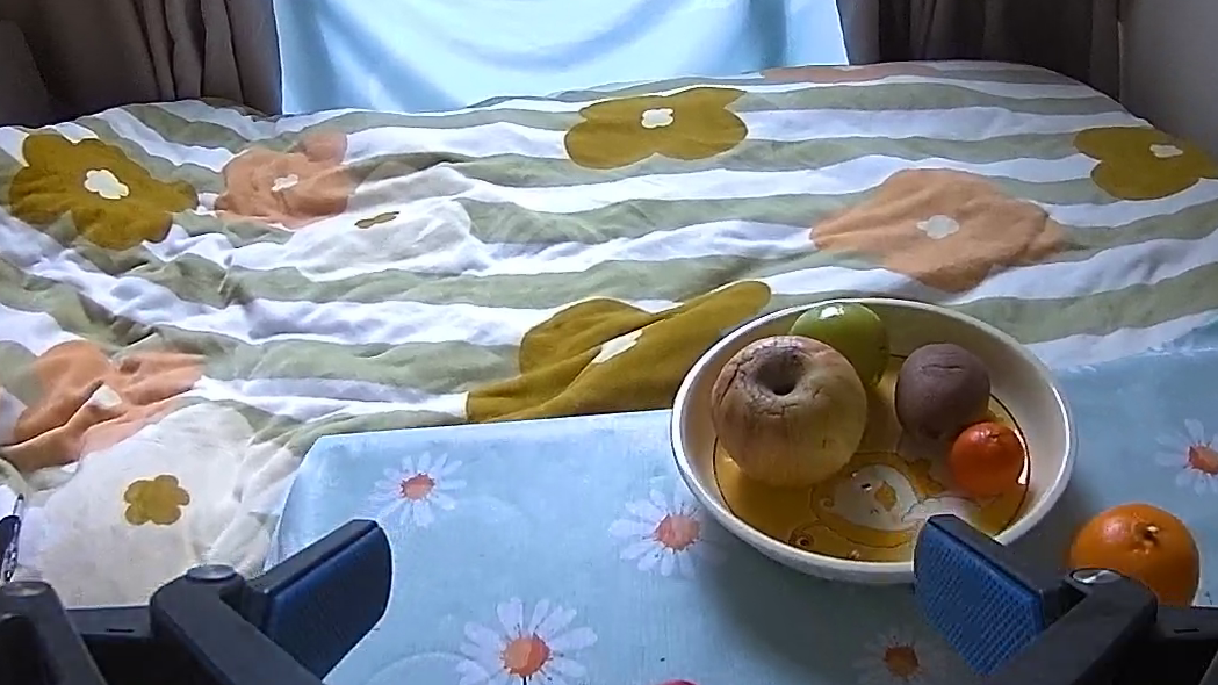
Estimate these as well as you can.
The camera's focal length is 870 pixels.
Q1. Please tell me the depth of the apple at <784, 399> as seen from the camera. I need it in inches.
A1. Approximately 15.3 inches

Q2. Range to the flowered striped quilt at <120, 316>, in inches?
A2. Approximately 38.6 inches

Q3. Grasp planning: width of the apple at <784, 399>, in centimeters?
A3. Approximately 7.2 centimeters

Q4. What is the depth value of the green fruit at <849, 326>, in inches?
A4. Approximately 17.5 inches

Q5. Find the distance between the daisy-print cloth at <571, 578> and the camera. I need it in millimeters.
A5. Approximately 395 millimeters

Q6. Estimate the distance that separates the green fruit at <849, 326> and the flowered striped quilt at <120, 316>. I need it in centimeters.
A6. Approximately 96.0 centimeters

